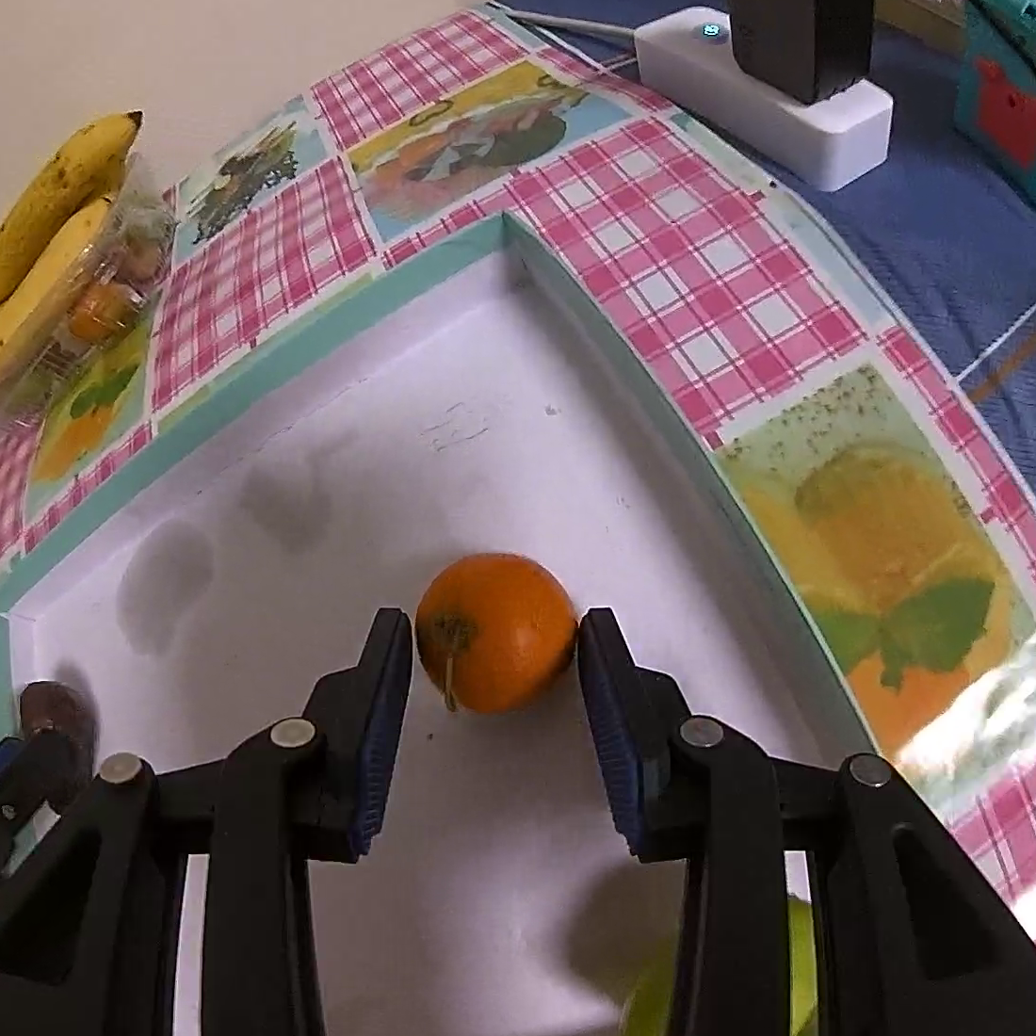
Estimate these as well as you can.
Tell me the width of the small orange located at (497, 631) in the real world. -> 3.3 cm or so.
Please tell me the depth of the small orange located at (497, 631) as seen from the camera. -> It's roughly 10.6 cm from the lens.
